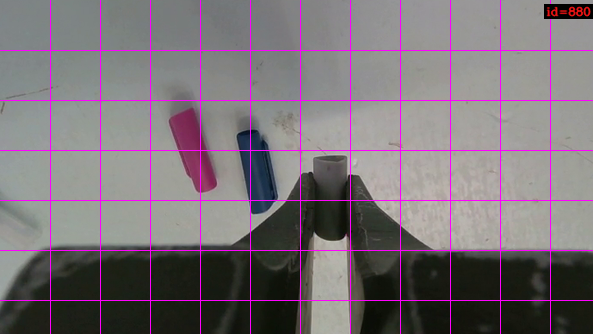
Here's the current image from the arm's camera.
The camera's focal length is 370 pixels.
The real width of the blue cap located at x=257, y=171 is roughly 1.4 centimetres.
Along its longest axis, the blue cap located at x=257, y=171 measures 4.1 centimetres.
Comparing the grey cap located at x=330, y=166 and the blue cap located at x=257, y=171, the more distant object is the blue cap.
